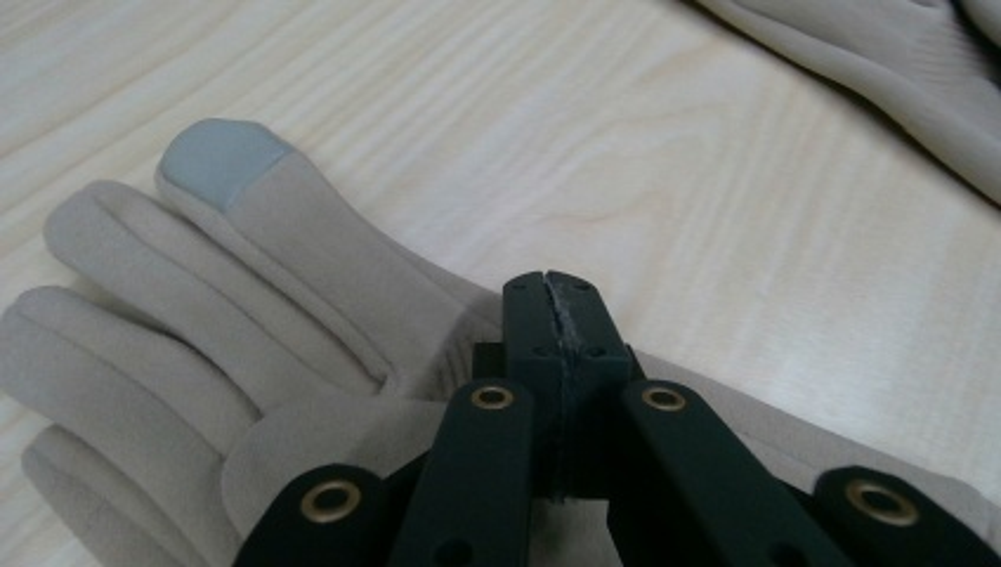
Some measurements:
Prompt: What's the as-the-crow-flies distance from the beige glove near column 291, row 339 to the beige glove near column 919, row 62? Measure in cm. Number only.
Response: 18.7

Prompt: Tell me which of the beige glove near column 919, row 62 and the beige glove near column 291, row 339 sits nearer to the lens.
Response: beige glove near column 291, row 339

